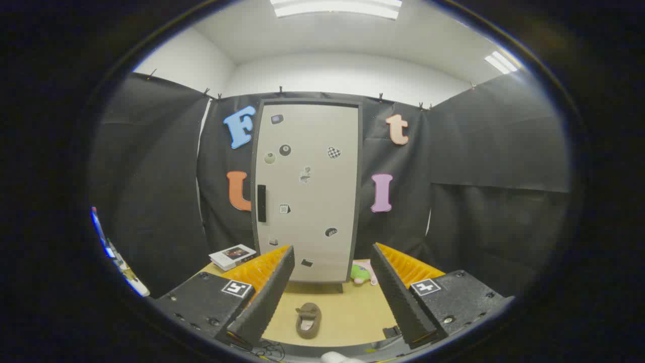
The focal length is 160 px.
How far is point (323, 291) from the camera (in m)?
0.639
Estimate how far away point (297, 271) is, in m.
0.573
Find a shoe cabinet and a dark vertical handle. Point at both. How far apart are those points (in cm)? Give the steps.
Shoe cabinet: at (307, 191), depth ≈ 55.4 cm
Dark vertical handle: at (261, 203), depth ≈ 54.8 cm
Offset in the image plane ≈ 17.5 cm
Depth offset = 55.4 − 54.8 = 0.6 cm
Straight-line distance = √(offset in the image plane² + depth offset²) = √(17.5² + 0.6²) = 17.5 cm
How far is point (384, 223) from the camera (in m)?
1.138
